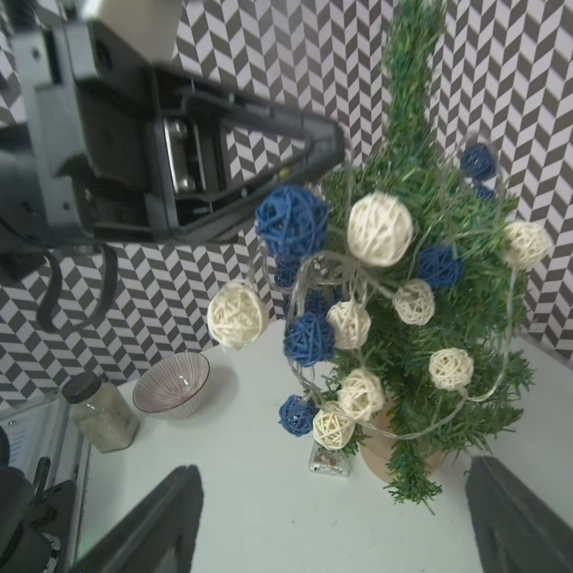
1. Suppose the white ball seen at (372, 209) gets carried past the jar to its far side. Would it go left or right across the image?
Left.
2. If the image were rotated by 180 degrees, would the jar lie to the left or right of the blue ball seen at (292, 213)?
Right.
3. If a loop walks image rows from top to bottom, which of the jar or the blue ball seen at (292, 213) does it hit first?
The blue ball.
